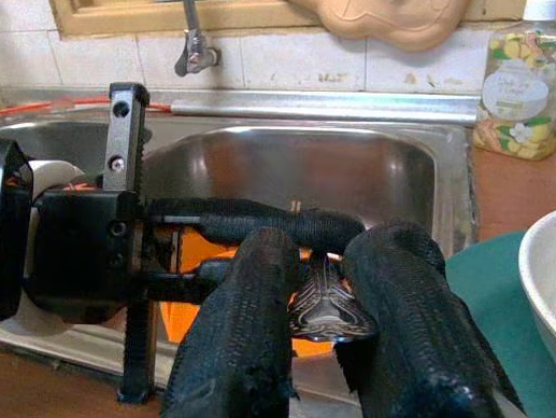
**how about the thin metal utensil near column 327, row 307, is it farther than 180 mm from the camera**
No

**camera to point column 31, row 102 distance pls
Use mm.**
The camera is 806 mm from point column 31, row 102.

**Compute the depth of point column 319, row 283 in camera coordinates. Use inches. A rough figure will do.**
I'd say 4 in.

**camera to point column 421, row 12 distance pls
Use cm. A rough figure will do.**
Roughly 52 cm from the viewpoint.

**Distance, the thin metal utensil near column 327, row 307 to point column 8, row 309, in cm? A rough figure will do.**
Best guess: 9 cm.

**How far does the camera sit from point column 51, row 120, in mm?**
About 695 mm from the camera.

